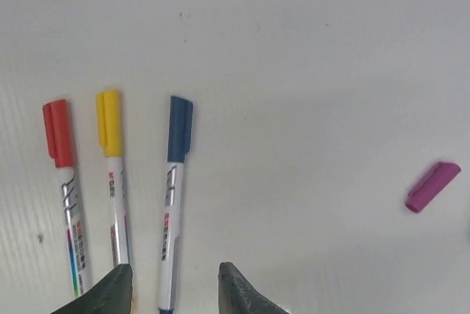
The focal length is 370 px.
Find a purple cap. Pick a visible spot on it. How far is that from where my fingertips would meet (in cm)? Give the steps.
Where the fingertips would meet: at (175, 271), depth ≈ 14.8 cm
Purple cap: at (441, 172), depth ≈ 24.9 cm
Forward = object depth - fingertip depth = 24.9 - 14.8 = 10.1 cm
Right of the fingertips ≈ 17.5 cm
Down from the fingertips ≈ -4.9 cm
Total distance = √(forward² + right² + down²) = √(10.1² + 17.5² + (-4.9)²) = 20.8 cm
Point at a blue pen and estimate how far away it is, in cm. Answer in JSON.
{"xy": [181, 107], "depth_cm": 22.6}
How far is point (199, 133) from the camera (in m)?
0.24
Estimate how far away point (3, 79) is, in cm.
22.2
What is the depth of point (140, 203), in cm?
23.6
